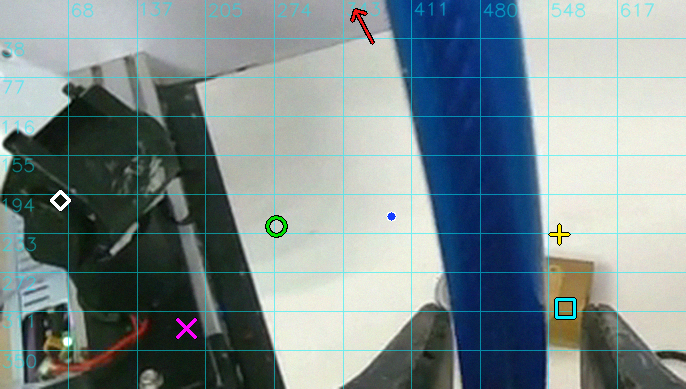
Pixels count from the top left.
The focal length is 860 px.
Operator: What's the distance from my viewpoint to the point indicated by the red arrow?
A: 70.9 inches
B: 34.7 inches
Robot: B: 34.7 inches
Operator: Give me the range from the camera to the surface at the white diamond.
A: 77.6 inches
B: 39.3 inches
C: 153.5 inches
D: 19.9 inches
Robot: D: 19.9 inches
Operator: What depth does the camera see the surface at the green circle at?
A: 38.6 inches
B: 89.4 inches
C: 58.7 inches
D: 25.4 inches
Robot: D: 25.4 inches
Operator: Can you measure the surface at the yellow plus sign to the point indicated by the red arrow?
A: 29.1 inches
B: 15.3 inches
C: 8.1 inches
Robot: B: 15.3 inches
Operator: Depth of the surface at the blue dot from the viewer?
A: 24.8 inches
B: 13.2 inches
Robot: A: 24.8 inches
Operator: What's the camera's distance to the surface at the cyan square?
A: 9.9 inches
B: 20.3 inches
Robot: B: 20.3 inches
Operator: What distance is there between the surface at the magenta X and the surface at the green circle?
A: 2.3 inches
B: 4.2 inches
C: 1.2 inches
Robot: B: 4.2 inches
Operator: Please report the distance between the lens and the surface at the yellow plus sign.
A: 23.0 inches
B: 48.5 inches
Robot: A: 23.0 inches
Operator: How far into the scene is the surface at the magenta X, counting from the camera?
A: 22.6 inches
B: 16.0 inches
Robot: A: 22.6 inches
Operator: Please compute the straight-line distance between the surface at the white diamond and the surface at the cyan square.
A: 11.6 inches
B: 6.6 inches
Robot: A: 11.6 inches
